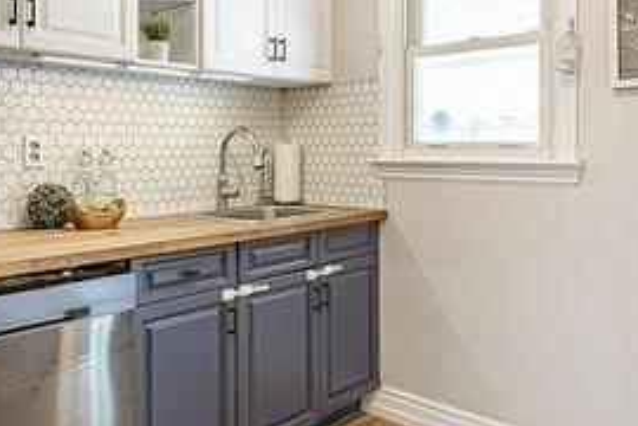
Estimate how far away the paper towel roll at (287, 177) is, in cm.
305.5
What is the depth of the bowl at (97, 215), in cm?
217.0
